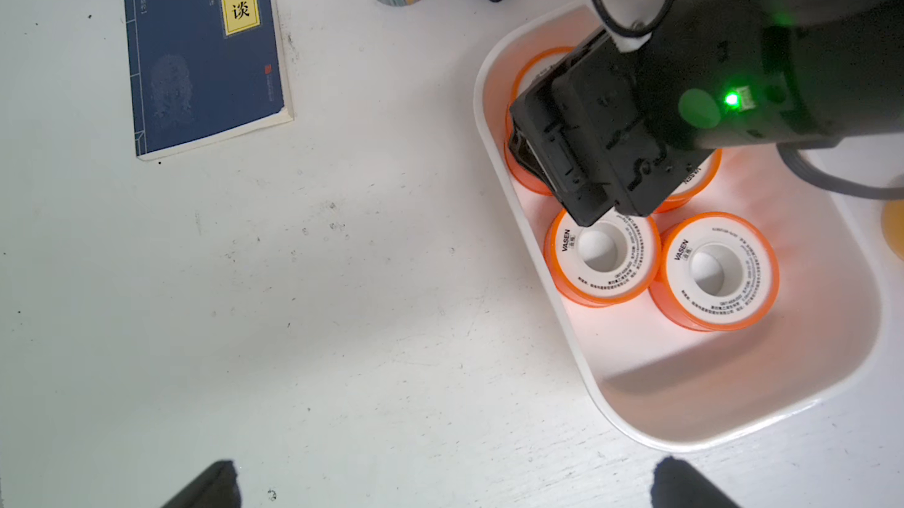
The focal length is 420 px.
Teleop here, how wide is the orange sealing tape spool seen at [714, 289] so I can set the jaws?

about 2.7 inches

